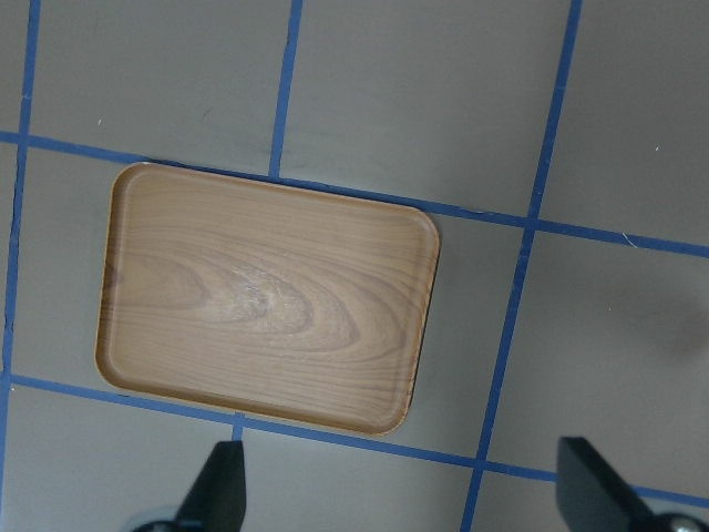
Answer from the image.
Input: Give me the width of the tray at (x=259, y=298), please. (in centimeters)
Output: About 31.0 cm across.
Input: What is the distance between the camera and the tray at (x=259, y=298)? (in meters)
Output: Roughly 0.494 m.
